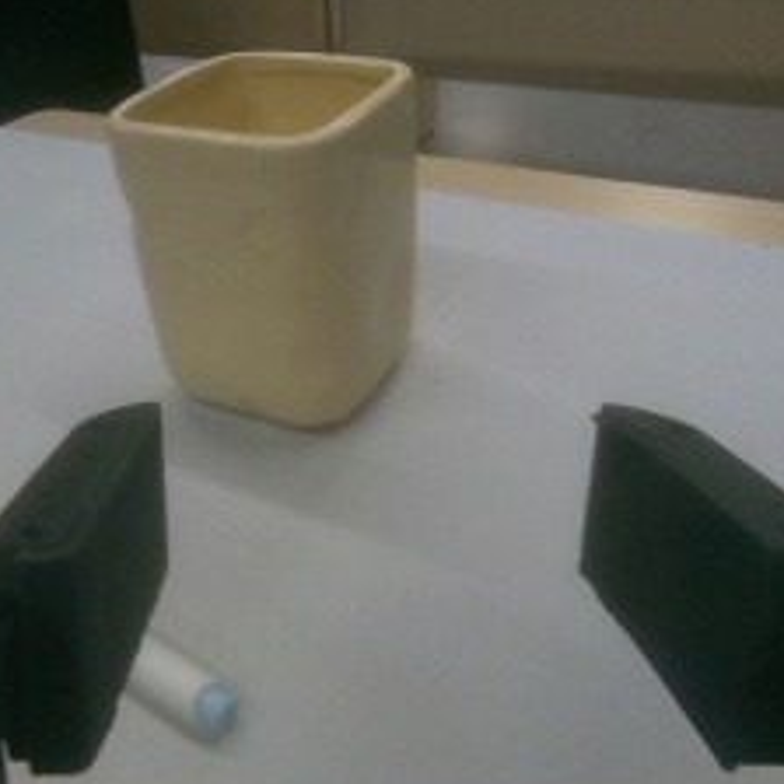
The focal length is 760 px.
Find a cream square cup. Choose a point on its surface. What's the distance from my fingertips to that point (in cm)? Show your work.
Where the fingertips would meet: pixel (366, 461), depth ≈ 11.2 cm
Cream square cup: pixel (264, 145), depth ≈ 21.7 cm
Ahead = object depth - fingertip depth = 21.7 - 11.2 = 10.5 cm
Right of the fingertips ≈ -2.1 cm
Down from the fingertips ≈ -8.3 cm
Distance = sqrt(ahead^2 + right^2 + down^2) = sqrt(10.5^2 + (-2.1)^2 + (-8.3)^2) = 13.5 cm
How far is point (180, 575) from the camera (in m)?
0.237
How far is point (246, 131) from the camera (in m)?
0.302
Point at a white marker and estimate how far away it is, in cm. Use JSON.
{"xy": [187, 694], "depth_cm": 19.3}
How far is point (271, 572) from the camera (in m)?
0.235
